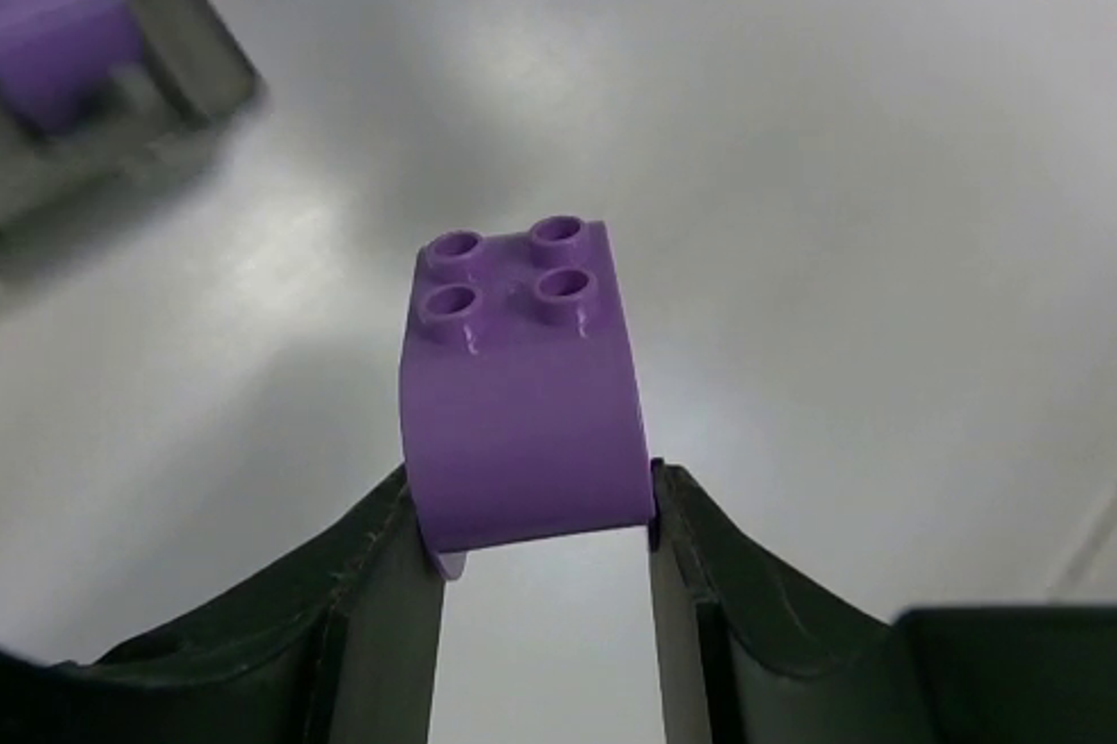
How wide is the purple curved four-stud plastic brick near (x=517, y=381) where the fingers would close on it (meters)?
0.031 meters
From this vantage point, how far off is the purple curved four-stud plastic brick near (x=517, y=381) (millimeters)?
118 millimeters
